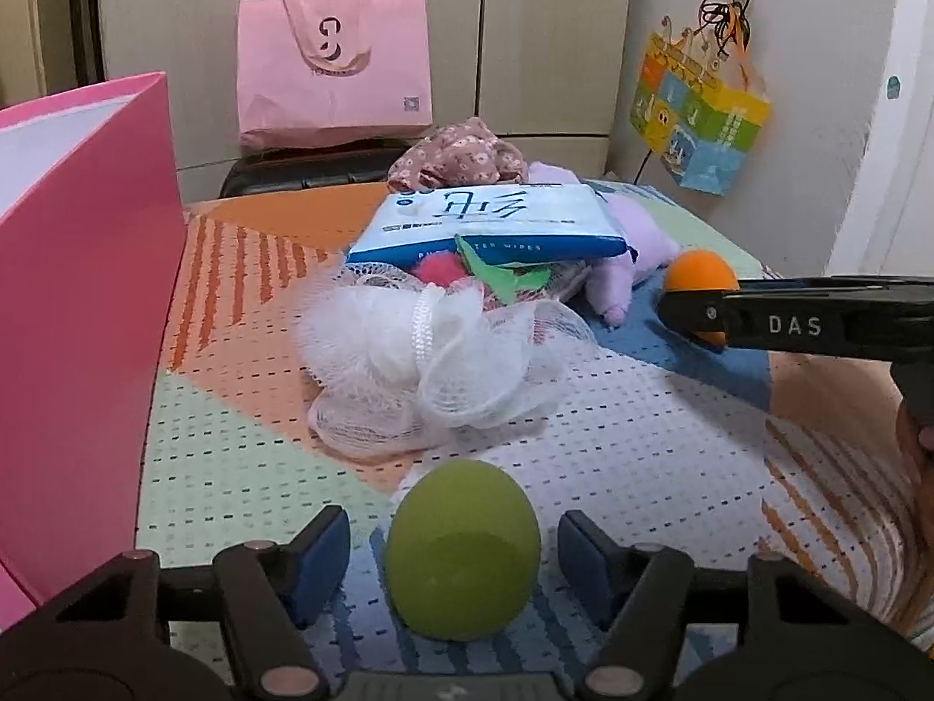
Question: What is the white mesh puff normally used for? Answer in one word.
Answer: Washing

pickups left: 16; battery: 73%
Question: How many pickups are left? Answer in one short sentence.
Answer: There are 16 pickups left.

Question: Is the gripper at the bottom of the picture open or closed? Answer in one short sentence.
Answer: The gripper is open.

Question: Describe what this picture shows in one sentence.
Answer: A gripper reaches around a green egg-shaped object on a colourful patterned cloth, with a white mesh puff, a pack of wipes, a plush toy and an orange ball further back.

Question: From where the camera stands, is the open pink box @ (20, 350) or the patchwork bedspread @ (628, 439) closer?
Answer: I'd say the open pink box.

